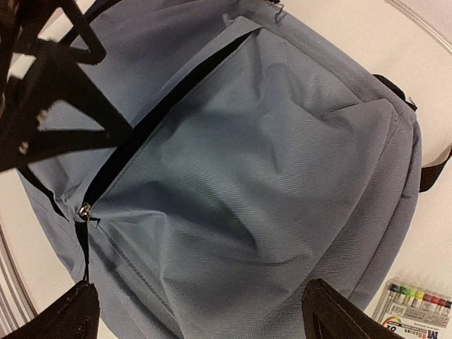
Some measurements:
From the tips of the fingers, how far forward along the approach axis is the bag at x=263, y=177 (cm)? Round it. Leave out the unit.
9
For this image, determine the depth of the black zipper at x=116, y=163. (Unit: cm) Round it. Leave out the unit.
20
left or right of the gripper, the black zipper at x=116, y=163?
left
Sideways adjustment for the bag at x=263, y=177 (cm)? Round it.
right by 4
